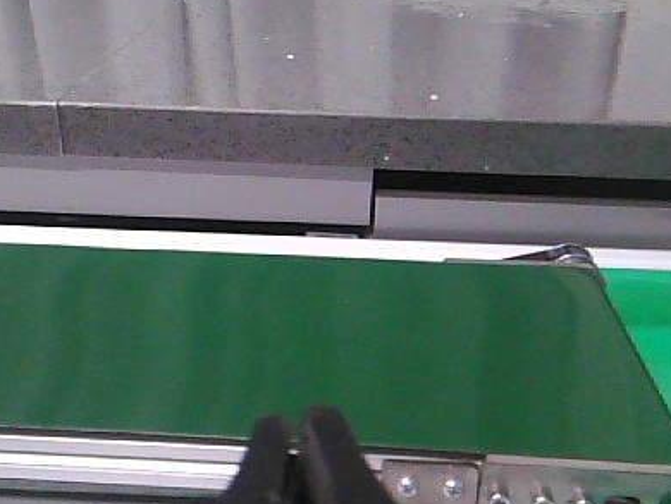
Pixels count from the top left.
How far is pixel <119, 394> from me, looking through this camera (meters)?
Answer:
0.319 m.
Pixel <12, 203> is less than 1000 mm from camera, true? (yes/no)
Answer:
Yes.
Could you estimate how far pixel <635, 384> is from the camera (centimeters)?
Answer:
34.0 cm.
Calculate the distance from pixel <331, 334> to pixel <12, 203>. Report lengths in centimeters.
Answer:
35.6 cm.
